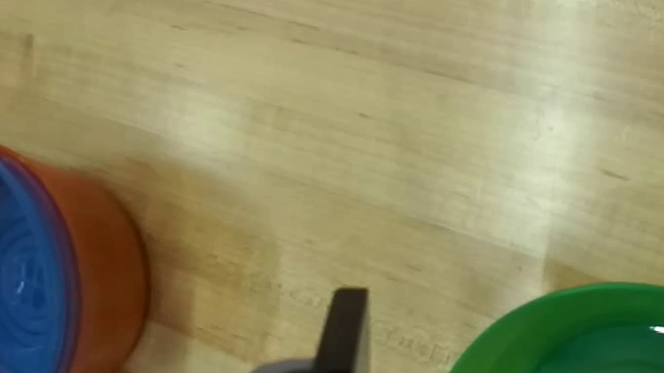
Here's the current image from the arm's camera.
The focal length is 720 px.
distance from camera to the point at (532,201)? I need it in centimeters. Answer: 24.3 cm
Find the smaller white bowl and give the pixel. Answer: I can't spot any smaller white bowl.
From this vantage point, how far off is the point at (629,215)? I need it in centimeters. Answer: 22.7 cm
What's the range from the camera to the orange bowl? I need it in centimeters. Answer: 28.6 cm
